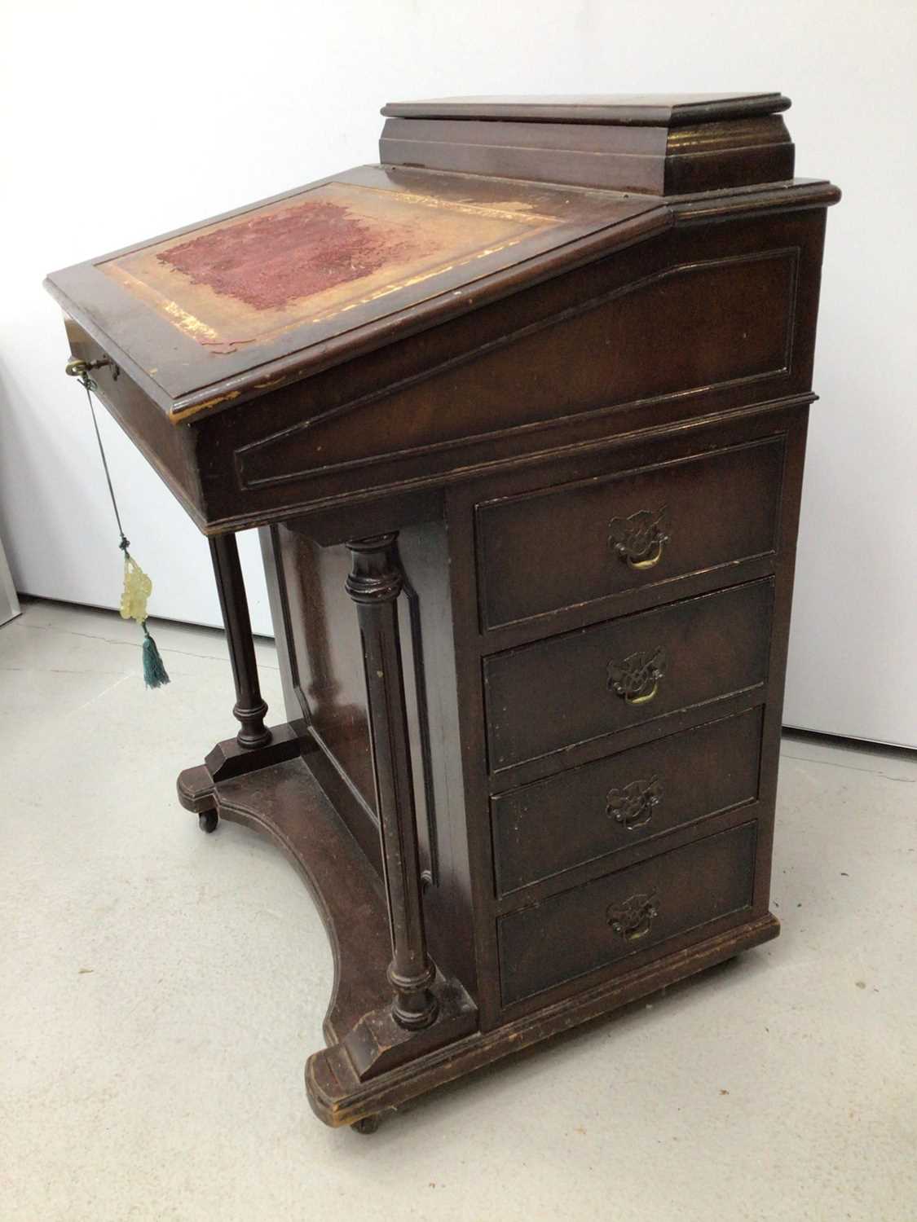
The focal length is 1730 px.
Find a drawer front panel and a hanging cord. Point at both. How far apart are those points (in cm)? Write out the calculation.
Drawer front panel: at (626, 530), depth ≈ 138.2 cm
Hanging cord: at (131, 566), depth ≈ 161.4 cm
Difference in the image plane ≈ 43.9 cm
Depth difference = 161.4 − 138.2 = 23.2 cm
Straight-line distance = √(difference in the image plane² + depth difference²) = √(43.9² + 23.2²) = 49.7 cm
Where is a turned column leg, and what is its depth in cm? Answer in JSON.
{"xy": [391, 772], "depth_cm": 138.7}
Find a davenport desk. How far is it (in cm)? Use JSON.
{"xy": [495, 547], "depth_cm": 133.1}
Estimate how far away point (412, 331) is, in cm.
119.6
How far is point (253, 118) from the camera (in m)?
2.024
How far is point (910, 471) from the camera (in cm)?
184.2
